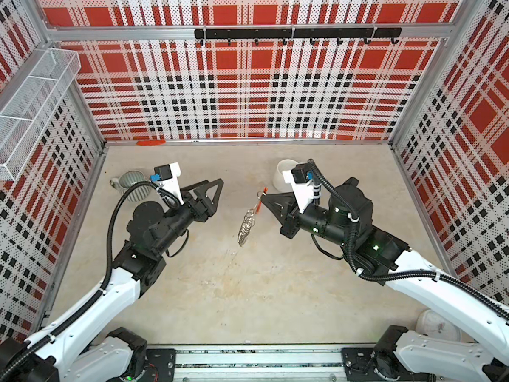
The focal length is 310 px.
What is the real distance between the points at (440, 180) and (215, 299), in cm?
80.7
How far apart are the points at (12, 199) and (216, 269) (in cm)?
57.2
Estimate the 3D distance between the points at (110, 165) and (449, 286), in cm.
109.7
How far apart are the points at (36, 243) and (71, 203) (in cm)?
20.1
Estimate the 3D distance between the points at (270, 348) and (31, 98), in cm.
89.8
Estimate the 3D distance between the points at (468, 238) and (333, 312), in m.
0.451
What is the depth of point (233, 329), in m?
0.806
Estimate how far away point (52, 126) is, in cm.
98.4
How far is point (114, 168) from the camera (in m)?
1.170
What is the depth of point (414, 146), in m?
1.174
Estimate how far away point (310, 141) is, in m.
1.311
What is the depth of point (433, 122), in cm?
105.2
